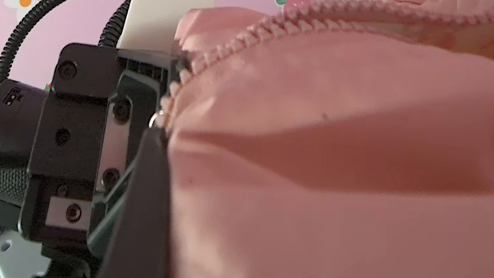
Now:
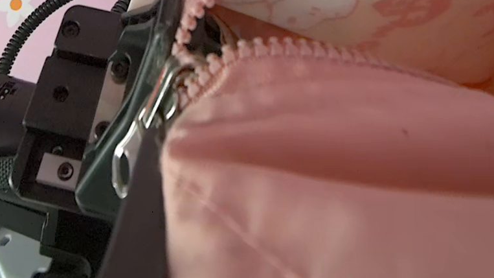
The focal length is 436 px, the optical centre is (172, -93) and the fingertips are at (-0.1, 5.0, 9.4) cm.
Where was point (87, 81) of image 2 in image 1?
[89, 122]
